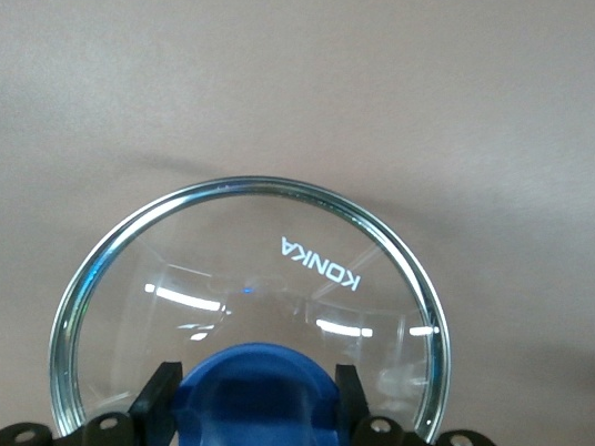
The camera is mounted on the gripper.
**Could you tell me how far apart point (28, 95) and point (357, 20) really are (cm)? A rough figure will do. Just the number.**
21

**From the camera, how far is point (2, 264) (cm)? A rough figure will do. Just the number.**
28

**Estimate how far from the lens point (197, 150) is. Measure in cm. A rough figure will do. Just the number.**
28

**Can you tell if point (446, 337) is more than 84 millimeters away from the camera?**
Yep

